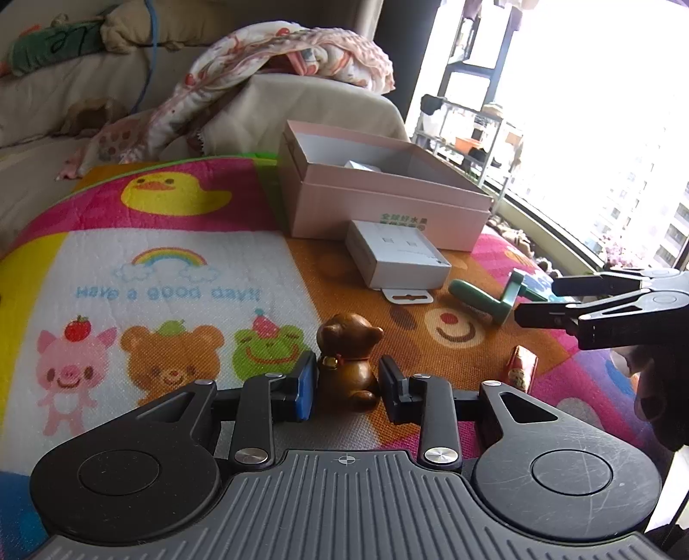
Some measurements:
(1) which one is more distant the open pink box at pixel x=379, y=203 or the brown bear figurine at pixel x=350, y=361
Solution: The open pink box.
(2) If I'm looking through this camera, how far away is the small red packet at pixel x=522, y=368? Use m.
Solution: Around 0.170 meters.
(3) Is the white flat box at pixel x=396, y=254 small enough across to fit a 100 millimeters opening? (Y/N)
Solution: Y.
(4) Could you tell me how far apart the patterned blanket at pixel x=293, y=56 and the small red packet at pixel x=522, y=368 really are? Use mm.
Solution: Around 506 millimeters.
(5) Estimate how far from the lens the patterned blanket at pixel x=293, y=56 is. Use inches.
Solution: Around 16.0 inches.
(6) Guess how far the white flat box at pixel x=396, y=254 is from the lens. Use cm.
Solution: Around 23.5 centimeters.
